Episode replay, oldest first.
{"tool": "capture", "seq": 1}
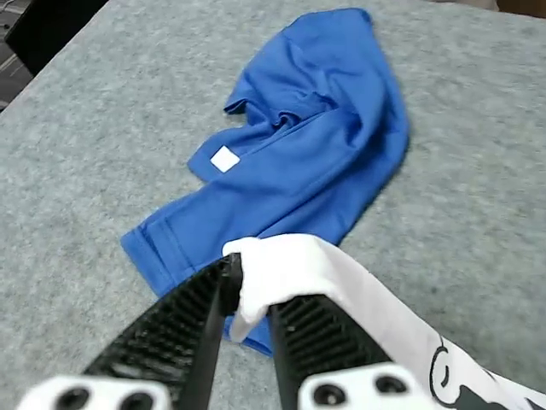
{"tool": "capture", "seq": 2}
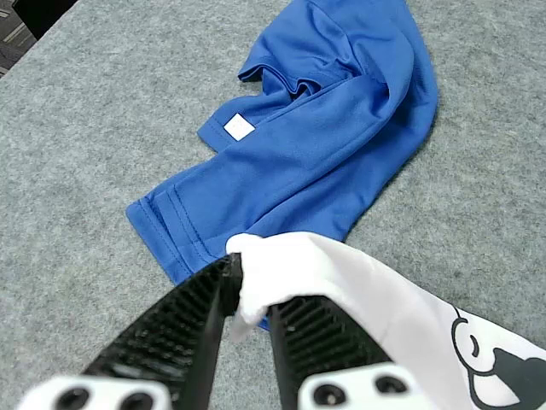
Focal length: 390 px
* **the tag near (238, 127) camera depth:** 12 inches
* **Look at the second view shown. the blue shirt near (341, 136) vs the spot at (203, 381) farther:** the blue shirt near (341, 136)
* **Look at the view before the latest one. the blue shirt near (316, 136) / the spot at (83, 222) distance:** 8 inches
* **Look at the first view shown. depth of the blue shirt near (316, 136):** 11 inches
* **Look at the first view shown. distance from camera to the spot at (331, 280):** 5 inches
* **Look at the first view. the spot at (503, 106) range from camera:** 12 inches
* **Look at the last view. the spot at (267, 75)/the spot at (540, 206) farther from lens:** the spot at (267, 75)
